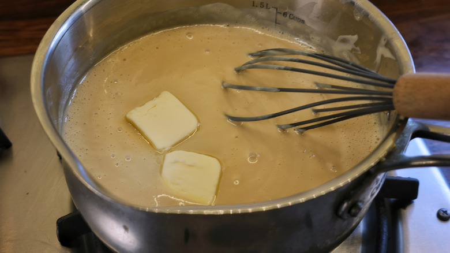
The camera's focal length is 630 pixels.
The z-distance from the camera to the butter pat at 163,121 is 36.7cm.
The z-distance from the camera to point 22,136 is 38.5cm.
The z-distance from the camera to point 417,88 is 28.6cm.
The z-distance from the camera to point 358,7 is 36.7cm.
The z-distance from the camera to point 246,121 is 37.4cm.
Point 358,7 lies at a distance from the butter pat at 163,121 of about 13.2cm.
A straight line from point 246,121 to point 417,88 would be 11.7cm long.
